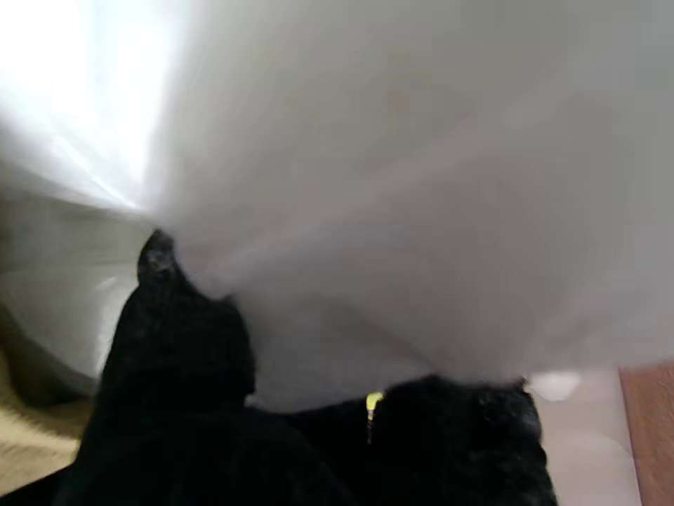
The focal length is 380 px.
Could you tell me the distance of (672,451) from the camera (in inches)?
12.69

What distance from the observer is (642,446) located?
34.0cm

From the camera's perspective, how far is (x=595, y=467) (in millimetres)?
366

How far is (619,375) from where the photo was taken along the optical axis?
1.236 feet

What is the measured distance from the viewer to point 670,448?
1.061ft

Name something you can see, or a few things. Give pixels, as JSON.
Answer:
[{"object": "soft white pillow", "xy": [456, 175]}]

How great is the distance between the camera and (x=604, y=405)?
1.245 ft
